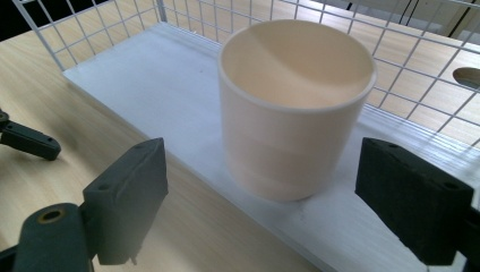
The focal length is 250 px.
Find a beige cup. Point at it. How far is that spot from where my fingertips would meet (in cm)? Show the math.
Where the fingertips would meet: pixel (258, 154), depth ≈ 11.2 cm
Beige cup: pixel (297, 70), depth ≈ 16.8 cm
Forward = object depth - fingertip depth = 16.8 - 11.2 = 5.6 cm
Right of the fingertips ≈ 3.1 cm
Down from the fingertips ≈ -5.3 cm
Total distance = √(forward² + right² + down²) = √(5.6² + 3.1² + (-5.3)²) = 8.3 cm
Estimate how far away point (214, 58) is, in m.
0.295
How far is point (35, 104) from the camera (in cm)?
26.9
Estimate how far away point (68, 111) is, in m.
0.261
